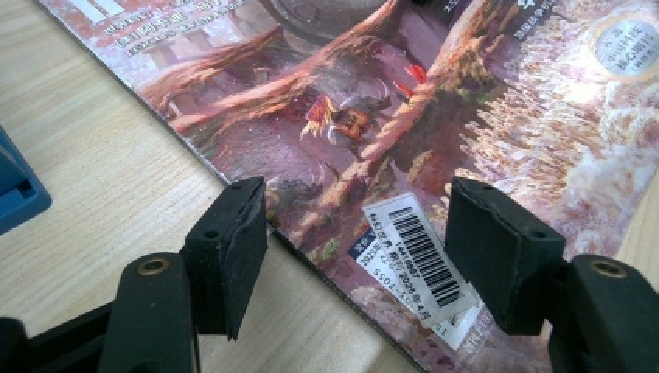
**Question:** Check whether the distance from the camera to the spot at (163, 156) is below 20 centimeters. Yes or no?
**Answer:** yes

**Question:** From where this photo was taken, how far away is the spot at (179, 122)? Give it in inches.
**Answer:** About 5.1 inches from the camera.

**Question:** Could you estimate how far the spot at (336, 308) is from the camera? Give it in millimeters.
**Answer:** Close to 105 millimeters.

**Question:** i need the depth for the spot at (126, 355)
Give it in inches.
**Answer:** Somewhere near 1.8 inches.

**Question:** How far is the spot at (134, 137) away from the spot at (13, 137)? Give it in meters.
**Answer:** Around 0.040 meters.

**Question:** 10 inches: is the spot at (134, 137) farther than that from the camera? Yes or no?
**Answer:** no

